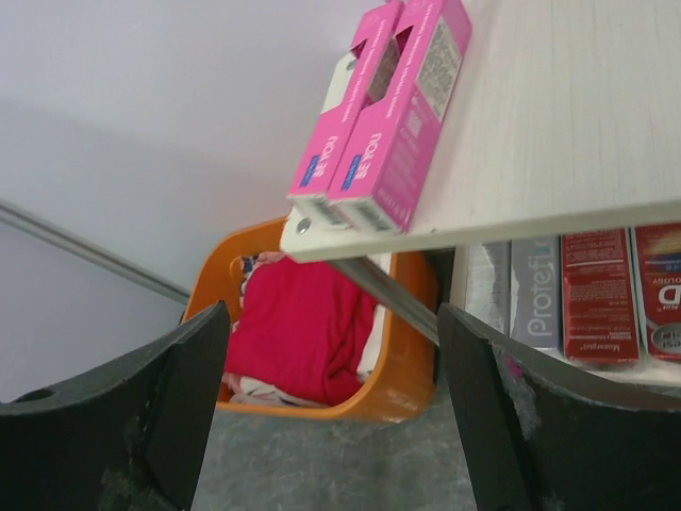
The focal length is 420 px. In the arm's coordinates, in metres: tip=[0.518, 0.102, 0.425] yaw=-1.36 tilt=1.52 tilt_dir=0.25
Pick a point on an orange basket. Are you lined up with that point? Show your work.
Orange basket: at (398, 391)
Spot straight below the gripper: (410, 367)
Offset right in the picture ~ -0.127 m
Offset up in the picture ~ 0.082 m (measured parallel to the ground, though from here the point appears below the landing spot)
Picture right, in the arm's axes = (cos(yaw), sin(yaw)) = (cos(-1.36), sin(-1.36)) = (0.209, -0.978)
Picture up, in the arm's axes = (-sin(yaw), cos(yaw)) = (0.978, 0.209)
Move = offset right * picture right + offset up * picture up = -0.127 * (0.209, -0.978) + 0.082 * (0.978, 0.209) = (0.054, 0.141) m
New position = tip + move = (0.518, 0.102) + (0.054, 0.141) = (0.572, 0.243) m
Length of the move = sqrt(0.054**2 + 0.141**2) = 0.151 m
Lined up (within 0.02 m)? 0.151 >= 0.02, so no
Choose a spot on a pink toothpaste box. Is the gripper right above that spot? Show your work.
Pink toothpaste box: at (377, 185)
Spot straight below the gripper: (410, 367)
Offset right in the picture ~ 0.011 m (measured parallel to the ground, though from here the point appears left of the landing spot)
Offset up in the picture ~ 0.077 m
Picture right, in the arm's axes = (cos(yaw), sin(yaw)) = (cos(-1.36), sin(-1.36)) = (0.209, -0.978)
Picture up, in the arm's axes = (-sin(yaw), cos(yaw)) = (0.978, 0.209)
Move = offset right * picture right + offset up * picture up = 0.011 * (0.209, -0.978) + 0.077 * (0.978, 0.209) = (0.078, 0.005) m
New position = tip + move = (0.518, 0.102) + (0.078, 0.005) = (0.596, 0.107) m
Length of the move = sqrt(0.078**2 + 0.005**2) = 0.078 m
Lined up (within 0.02 m)? 0.078 >= 0.02, so no
